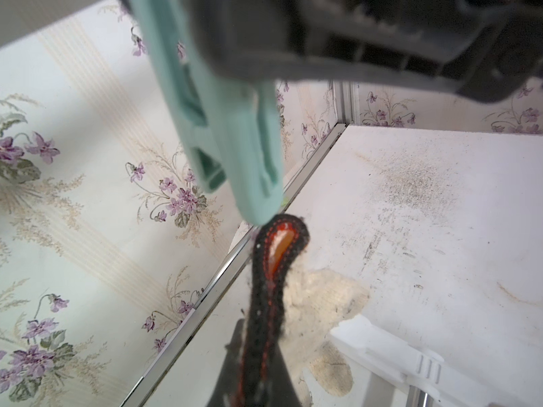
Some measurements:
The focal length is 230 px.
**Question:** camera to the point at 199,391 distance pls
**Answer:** 27.1 centimetres.

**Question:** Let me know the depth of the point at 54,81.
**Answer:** 19.6 centimetres.

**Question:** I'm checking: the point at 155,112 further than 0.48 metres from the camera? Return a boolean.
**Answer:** False

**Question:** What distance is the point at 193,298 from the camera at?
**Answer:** 36.7 centimetres.

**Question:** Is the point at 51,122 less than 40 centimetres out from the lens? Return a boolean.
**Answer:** True

